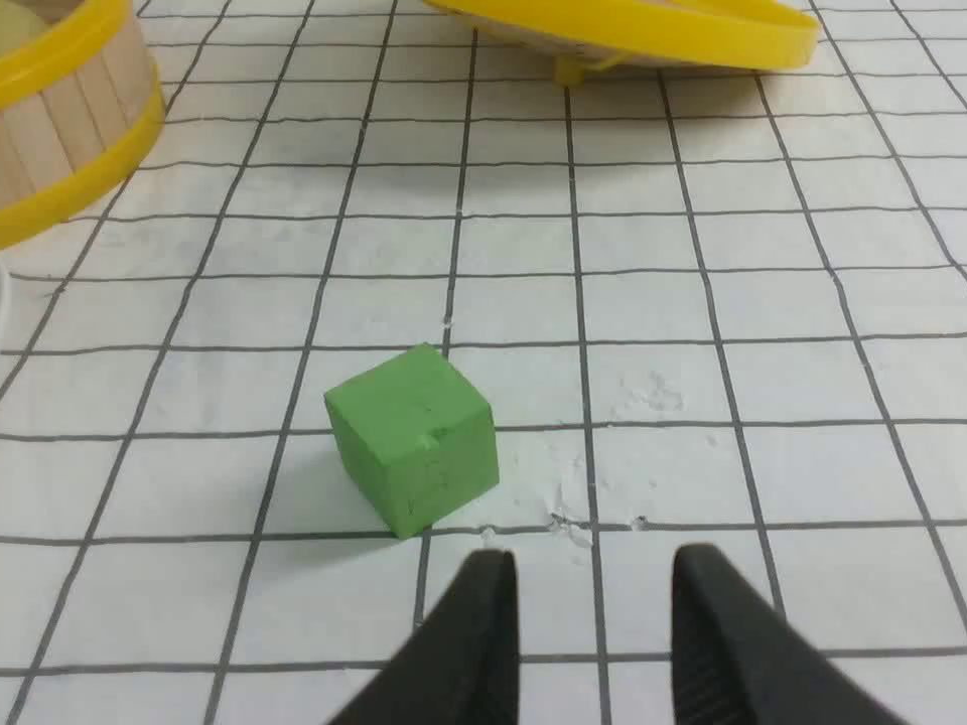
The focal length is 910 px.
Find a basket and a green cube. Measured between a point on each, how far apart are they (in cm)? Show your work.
Basket: pixel (23, 141), depth ~ 34.7 cm
Green cube: pixel (413, 437), depth ~ 24.1 cm
Gap across the image ~ 19.4 cm
Depth gap = 34.7 - 24.1 = 10.6 cm
Total distance = sqrt(gap across the image**2 + depth gap**2) = sqrt(19.4**2 + 10.6**2) = 22.1 cm
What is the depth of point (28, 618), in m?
0.24
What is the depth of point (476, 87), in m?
0.46
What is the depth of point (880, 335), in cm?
32.1
